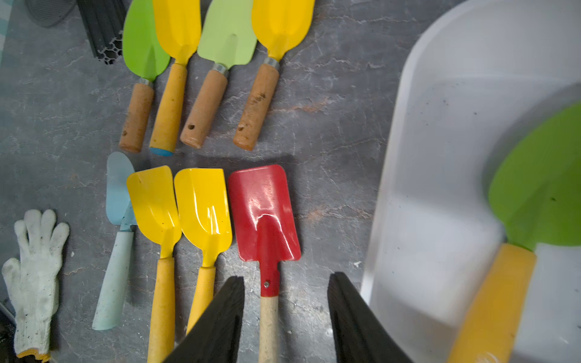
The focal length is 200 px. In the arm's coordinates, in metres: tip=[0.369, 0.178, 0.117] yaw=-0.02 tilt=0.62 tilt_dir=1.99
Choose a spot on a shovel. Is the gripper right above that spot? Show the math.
Shovel: at (267, 238)
Where the gripper would land: (319, 241)
Offset right in the image ≈ -0.052 m
Offset up in the image ≈ 0.001 m
Image right, in the arm's axes = (cos(yaw), sin(yaw)) = (cos(-0.02), sin(-0.02)) = (1.000, -0.020)
Image up, in the arm's axes = (-sin(yaw), cos(yaw)) = (0.020, 1.000)
Move = offset right * image right + offset up * image up = -0.052 * (1.000, -0.020) + 0.001 * (0.020, 1.000) = (-0.052, 0.002) m
New position = tip + move = (0.369, 0.178) + (-0.052, 0.002) = (0.317, 0.180) m
Length of the move = sqrt((-0.052)^2 + 0.002^2) = 0.052 m
Lined up (within 0.02 m)? 0.052 >= 0.02, so no
